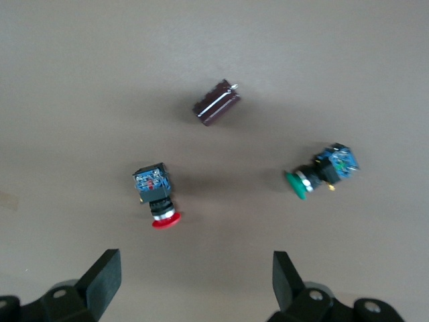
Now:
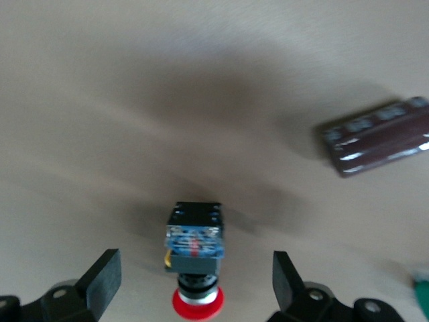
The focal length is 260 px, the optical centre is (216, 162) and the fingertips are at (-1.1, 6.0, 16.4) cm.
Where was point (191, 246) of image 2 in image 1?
[147, 184]
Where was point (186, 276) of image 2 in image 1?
[152, 203]
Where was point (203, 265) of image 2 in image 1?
[157, 193]
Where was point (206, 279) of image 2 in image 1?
[162, 202]
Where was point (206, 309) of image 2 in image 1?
[169, 220]
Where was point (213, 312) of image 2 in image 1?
[174, 220]
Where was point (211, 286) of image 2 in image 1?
[168, 206]
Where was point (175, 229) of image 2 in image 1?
[138, 176]
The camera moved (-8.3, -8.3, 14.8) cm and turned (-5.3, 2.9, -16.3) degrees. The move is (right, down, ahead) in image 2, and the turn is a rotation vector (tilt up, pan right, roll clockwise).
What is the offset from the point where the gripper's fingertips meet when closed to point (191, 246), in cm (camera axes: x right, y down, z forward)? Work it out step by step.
In image 1: (147, 184)
Lens distortion: small
With the camera's turn undone = (147, 184) rotated by (5.3, -2.9, 16.3) degrees = (133, 138)
Disparity in y = 138 - 246 = -108 px
Pixels from centre = 138 - 162 = -24 px
Depth = (focal length × move down - pixels from centre × move ahead) / disparity = (260 × (-8.3) - (-24) × 14.8) / (-108) = (-2158 - (-355.2)) / (-108) = -1802.8 / (-108) = 16.7 cm
Right of the camera = (x - centre x) × depth / focal length = (191 - 216) × 16.7 / 260 = -1.6 cm
Down from the camera = (y - centre y) × depth / focal length = (246 - 162) × 16.7 / 260 = 5.4 cm
Offset = (right, down, depth) - fingertips = (-1.6, 5.4, 16.7) - (-1.1, 6.0, 16.4) = (-0.5, -0.6, 0.3) cm
Between the fingers? yes
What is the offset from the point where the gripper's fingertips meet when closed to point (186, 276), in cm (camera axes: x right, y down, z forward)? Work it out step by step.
In image 1: (152, 203)
Lens distortion: small
With the camera's turn undone = (152, 203) rotated by (5.3, -2.9, 16.3) degrees = (133, 158)
Disparity in y = 158 - 276 = -118 px
Pixels from centre = 158 - 162 = -4 px
Depth = (focal length × move down - pixels from centre × move ahead) / disparity = (260 × (-8.3) - (-4) × 14.8) / (-118) = (-2158 - (-59.2)) / (-118) = -2098.8 / (-118) = 17.8 cm
Right of the camera = (x - centre x) × depth / focal length = (186 - 216) × 17.8 / 260 = -2.1 cm
Down from the camera = (y - centre y) × depth / focal length = (276 - 162) × 17.8 / 260 = 7.8 cm
Offset = (right, down, depth) - fingertips = (-2.1, 7.8, 17.8) - (-1.1, 6.0, 16.4) = (-1.0, 1.8, 1.4) cm
Between the fingers? no
